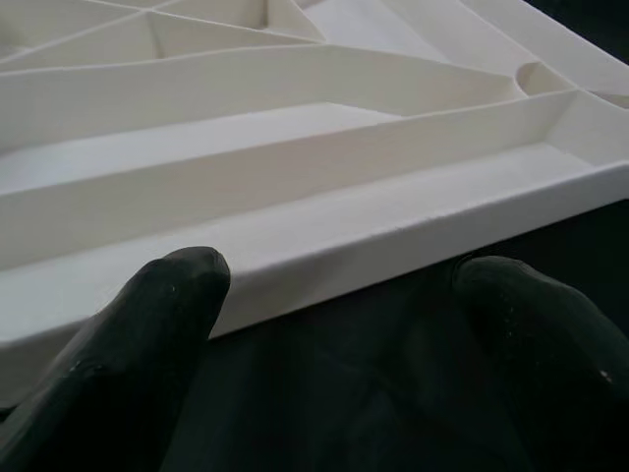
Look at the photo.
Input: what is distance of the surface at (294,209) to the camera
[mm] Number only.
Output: 166
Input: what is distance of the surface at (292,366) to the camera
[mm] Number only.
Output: 134
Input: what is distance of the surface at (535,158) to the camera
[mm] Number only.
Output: 215
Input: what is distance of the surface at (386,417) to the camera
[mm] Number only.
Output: 128
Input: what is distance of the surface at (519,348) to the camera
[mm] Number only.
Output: 74
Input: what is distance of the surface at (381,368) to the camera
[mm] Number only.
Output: 137
